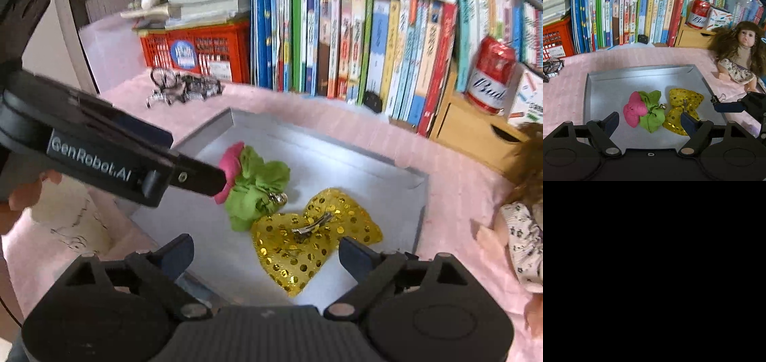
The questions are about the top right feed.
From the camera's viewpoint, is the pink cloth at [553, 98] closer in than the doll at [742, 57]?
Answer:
Yes.
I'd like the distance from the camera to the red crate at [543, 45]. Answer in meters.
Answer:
0.276 meters.
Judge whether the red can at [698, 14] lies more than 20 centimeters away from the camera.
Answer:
Yes.
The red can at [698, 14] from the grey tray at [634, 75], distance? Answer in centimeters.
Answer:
30.5 centimeters.
